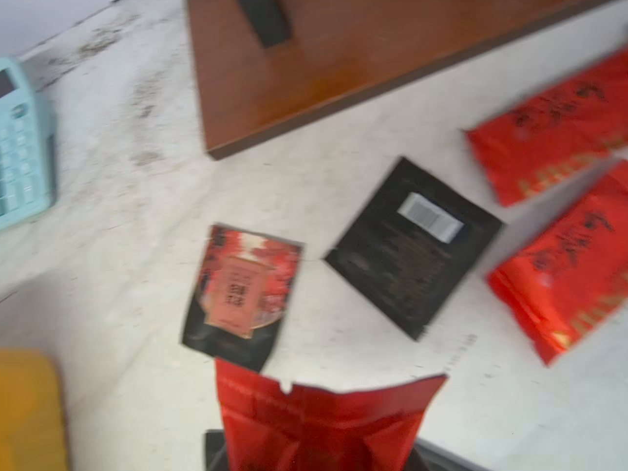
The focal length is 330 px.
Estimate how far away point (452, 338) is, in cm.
20.1
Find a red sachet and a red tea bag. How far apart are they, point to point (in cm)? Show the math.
Red sachet: pixel (610, 244), depth ≈ 17.7 cm
Red tea bag: pixel (620, 102), depth ≈ 18.8 cm
Offset in the image plane ≈ 7.8 cm
Depth offset = 18.8 − 17.7 = 1.1 cm
Total distance = √(offset in the image plane² + depth offset²) = √(7.8² + 1.1²) = 7.9 cm
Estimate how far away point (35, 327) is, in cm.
29.8
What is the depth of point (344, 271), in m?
0.226
